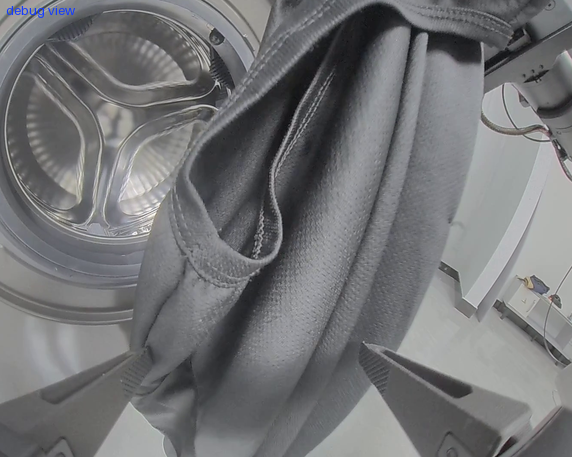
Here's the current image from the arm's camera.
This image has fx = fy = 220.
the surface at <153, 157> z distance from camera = 0.431 m
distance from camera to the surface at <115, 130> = 0.340 m
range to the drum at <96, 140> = 0.321 m
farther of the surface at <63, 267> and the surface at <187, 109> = the surface at <187, 109>
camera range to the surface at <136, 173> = 0.419 m
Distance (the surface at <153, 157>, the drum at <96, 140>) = 0.130 m
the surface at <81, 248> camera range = 0.209 m
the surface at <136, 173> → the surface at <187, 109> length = 0.186 m
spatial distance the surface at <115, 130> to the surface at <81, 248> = 0.270 m
